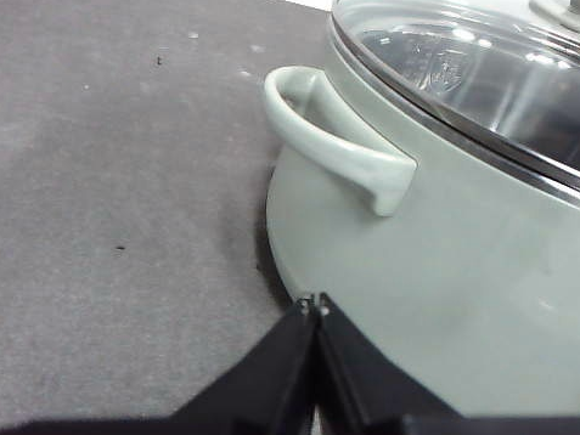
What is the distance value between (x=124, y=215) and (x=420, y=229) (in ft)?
0.579

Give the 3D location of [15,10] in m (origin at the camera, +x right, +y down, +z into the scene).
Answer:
(-0.241, -0.183, 0.493)

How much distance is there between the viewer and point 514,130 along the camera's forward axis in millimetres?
333

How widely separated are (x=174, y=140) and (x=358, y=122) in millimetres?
199

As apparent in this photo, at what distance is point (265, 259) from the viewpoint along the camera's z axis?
1.031 ft

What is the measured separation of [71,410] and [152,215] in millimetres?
125

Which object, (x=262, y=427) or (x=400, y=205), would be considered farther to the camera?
(x=400, y=205)

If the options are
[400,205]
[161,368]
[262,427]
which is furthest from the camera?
[161,368]

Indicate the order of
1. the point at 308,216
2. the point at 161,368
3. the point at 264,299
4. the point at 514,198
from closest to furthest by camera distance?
the point at 514,198
the point at 161,368
the point at 308,216
the point at 264,299

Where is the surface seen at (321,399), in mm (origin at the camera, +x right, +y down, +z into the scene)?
(6, 36, 111)

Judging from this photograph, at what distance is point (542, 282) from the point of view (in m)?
0.191

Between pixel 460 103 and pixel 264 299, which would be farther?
pixel 460 103

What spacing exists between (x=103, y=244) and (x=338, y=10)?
0.170 metres

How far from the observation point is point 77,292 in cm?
26.4

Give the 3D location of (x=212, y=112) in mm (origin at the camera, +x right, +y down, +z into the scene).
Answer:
(-61, -83, 437)

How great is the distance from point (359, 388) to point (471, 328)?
13.8 cm

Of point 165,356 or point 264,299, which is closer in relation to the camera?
point 165,356

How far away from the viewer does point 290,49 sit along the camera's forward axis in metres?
0.595

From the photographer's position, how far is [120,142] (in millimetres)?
371

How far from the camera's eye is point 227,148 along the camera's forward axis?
0.399m

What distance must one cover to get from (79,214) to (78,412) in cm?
12.0

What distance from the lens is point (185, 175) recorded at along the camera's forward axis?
360mm

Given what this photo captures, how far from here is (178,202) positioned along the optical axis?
0.336 metres
